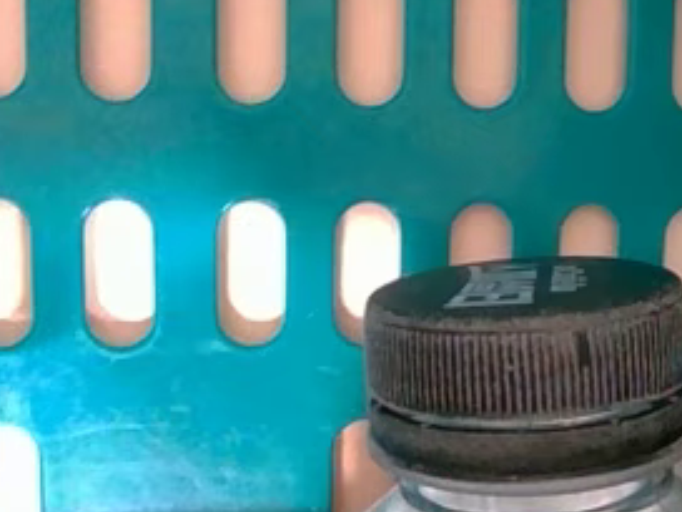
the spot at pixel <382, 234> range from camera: 15.4 centimetres
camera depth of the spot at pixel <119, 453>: 15.6 centimetres
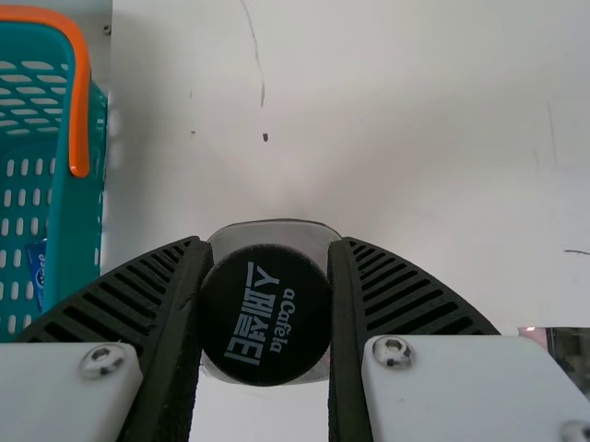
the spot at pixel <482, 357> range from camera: 6.6 centimetres
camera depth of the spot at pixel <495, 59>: 29.7 centimetres
